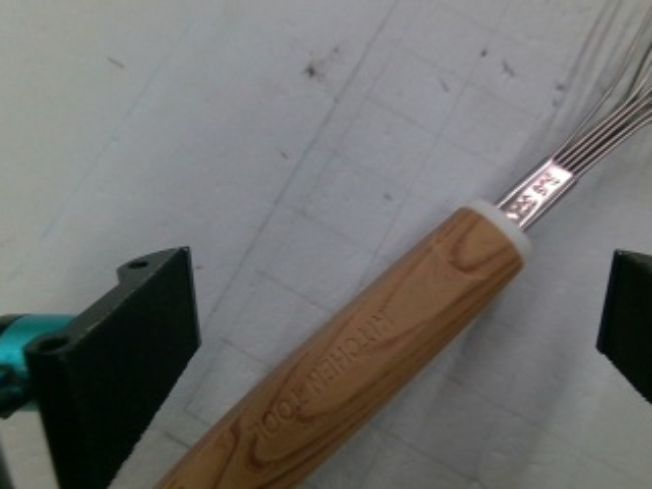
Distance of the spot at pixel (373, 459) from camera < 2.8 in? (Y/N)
N

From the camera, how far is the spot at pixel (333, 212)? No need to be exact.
5 in

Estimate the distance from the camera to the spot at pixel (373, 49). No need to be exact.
5 in

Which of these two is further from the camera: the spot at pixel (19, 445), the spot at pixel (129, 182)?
the spot at pixel (129, 182)

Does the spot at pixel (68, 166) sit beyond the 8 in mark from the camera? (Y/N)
N

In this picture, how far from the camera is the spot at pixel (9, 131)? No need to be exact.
5 in

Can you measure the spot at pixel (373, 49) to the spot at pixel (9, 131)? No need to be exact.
4 in

